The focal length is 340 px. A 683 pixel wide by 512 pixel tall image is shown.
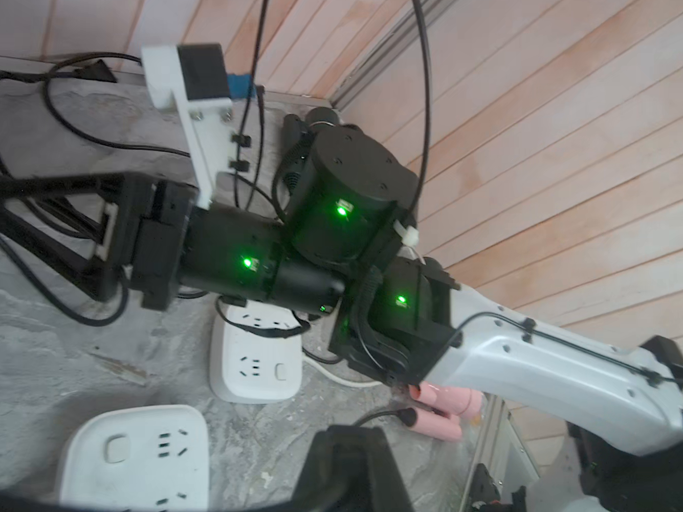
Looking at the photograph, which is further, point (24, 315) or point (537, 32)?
point (537, 32)

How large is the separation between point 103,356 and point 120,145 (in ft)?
0.674

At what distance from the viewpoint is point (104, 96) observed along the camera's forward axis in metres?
0.381

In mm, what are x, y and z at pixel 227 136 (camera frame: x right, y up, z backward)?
(-73, 72, -223)

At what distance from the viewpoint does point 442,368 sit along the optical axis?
0.764ft

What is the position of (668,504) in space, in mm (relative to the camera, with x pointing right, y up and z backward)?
(244, -173, -253)

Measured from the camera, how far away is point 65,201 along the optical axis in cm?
20.9

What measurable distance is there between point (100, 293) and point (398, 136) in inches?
27.40

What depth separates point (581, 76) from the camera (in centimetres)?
57.7

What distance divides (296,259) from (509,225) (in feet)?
2.032

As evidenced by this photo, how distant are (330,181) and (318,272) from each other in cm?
6.0

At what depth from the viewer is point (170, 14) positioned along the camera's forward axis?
0.399m

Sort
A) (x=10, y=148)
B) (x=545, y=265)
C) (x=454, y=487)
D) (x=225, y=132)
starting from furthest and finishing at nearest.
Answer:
(x=545, y=265) → (x=454, y=487) → (x=10, y=148) → (x=225, y=132)

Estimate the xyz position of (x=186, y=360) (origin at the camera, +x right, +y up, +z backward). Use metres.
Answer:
(-0.149, -0.094, -0.337)

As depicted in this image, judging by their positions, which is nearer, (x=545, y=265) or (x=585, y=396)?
(x=585, y=396)

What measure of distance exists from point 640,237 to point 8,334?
0.850 metres

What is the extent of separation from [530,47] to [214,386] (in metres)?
0.709

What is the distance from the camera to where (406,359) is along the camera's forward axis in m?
0.226

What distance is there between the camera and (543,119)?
62.2 centimetres

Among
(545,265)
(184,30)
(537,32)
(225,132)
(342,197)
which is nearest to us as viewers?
(342,197)

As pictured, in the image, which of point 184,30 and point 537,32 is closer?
point 184,30

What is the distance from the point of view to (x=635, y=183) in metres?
0.581

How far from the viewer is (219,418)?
13.37 inches
